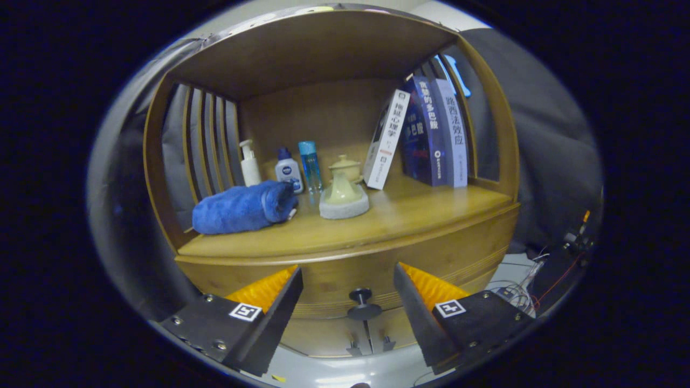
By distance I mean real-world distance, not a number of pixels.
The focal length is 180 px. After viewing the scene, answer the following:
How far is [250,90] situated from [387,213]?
1.622 feet

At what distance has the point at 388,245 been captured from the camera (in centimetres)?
16.6

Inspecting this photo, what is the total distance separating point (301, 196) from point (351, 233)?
236 mm

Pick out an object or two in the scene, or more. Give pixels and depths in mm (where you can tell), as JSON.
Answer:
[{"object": "white book", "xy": [386, 140], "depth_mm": 317}, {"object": "wooden shelf", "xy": [318, 48]}, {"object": "white pump bottle", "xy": [250, 165], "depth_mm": 375}, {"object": "round grey coaster", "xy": [345, 207], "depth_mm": 232}, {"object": "pale book", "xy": [453, 134], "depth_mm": 256}, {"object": "rolled blue towel", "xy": [242, 207], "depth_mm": 204}]

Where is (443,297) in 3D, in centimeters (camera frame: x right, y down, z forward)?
(5.8, 6.8, 8.2)

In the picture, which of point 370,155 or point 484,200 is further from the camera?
point 370,155

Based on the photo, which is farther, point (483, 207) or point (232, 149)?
point (232, 149)

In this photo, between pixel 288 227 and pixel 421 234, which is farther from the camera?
pixel 288 227

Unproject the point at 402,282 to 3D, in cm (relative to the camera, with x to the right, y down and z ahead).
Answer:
(4.0, 7.2, 11.9)

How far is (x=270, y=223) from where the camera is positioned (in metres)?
0.228

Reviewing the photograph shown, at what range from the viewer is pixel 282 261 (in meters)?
0.158

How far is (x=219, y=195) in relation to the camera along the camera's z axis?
0.245 m

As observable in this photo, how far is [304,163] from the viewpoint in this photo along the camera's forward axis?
396 millimetres

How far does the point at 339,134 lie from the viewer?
457 millimetres

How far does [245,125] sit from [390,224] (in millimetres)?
504

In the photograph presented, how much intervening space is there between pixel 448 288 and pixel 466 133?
312mm

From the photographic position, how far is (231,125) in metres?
0.368

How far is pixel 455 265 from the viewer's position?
183 millimetres
